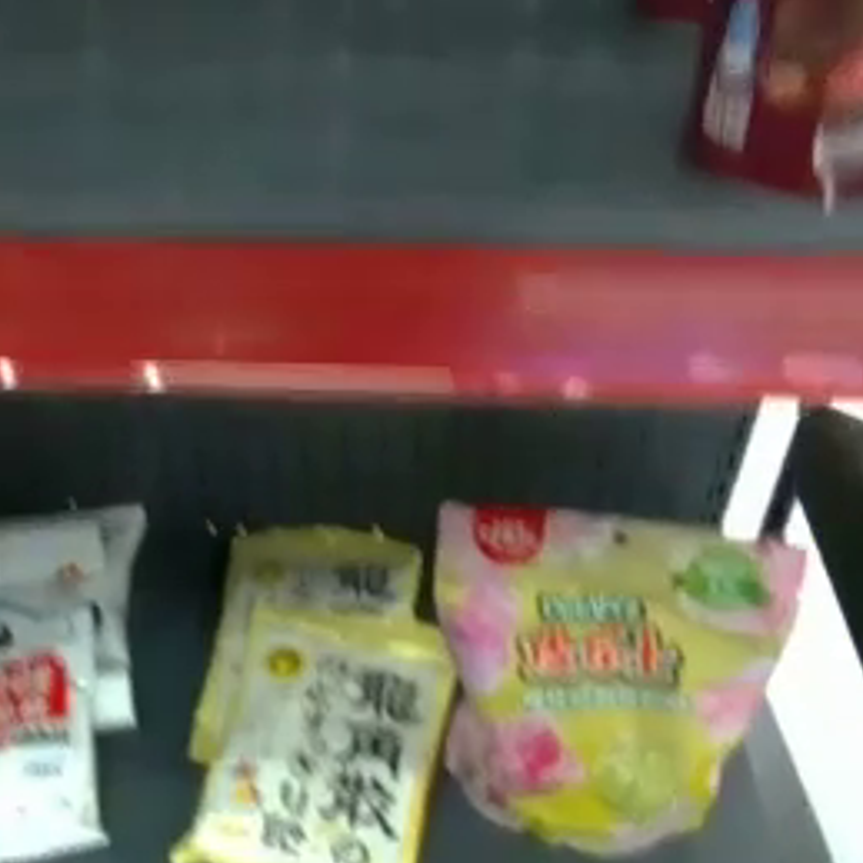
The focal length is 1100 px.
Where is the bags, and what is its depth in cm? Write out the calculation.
Pixel: (328, 718)
Edge pixels: (228, 730), (429, 778)
Apparent size = sqrt((429 - 228)**2 + (778 - 730)**2) = 207 px
Actual size ~ 12.2 cm
Depth = focal length * actual size / apparent size = 1100 * 12.2 / 207 = 64.8 cm
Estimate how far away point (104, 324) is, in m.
0.310
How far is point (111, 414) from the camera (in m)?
0.752
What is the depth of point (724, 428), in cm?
73.3
